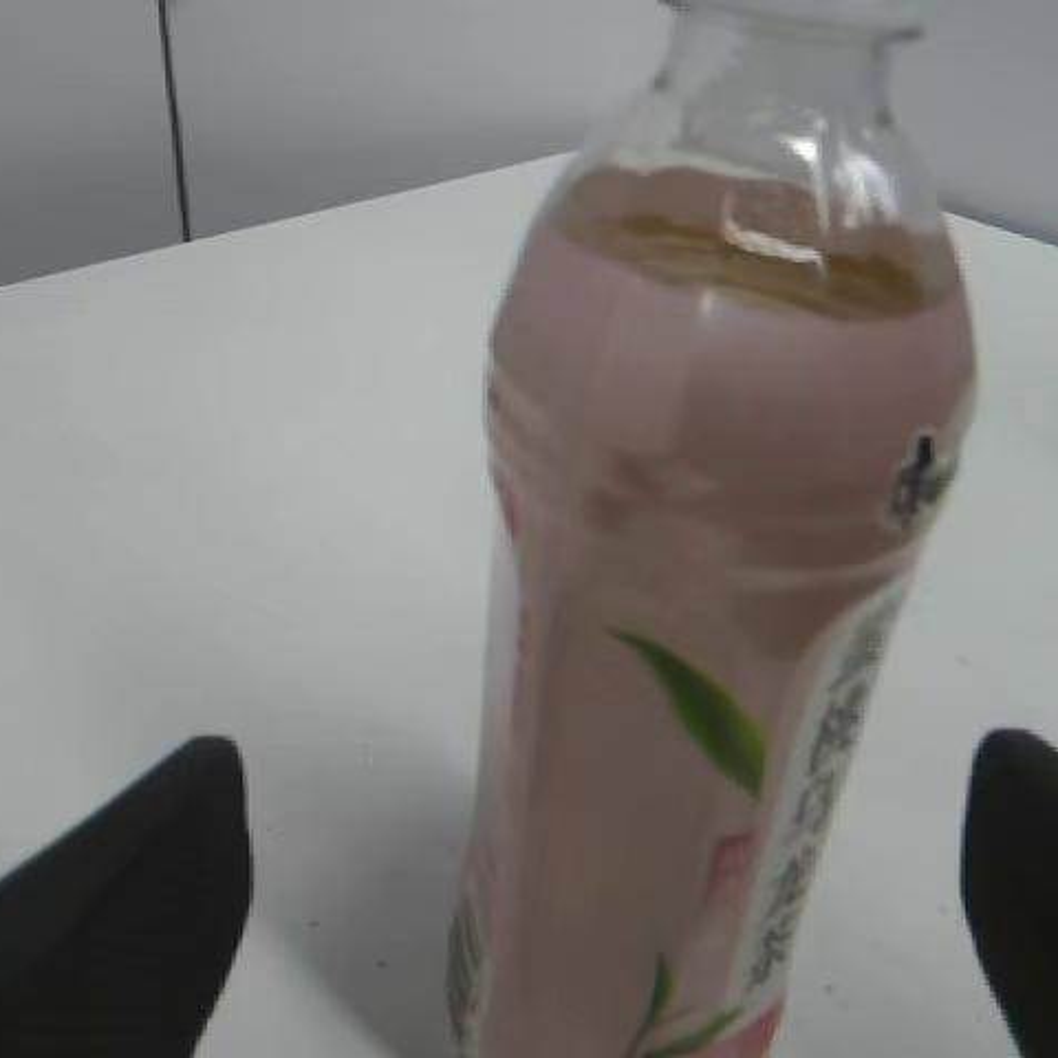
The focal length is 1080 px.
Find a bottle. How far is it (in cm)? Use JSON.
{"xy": [732, 373], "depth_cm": 12.0}
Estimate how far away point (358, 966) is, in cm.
23.2
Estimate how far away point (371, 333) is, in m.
0.485
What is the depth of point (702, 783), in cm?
15.0
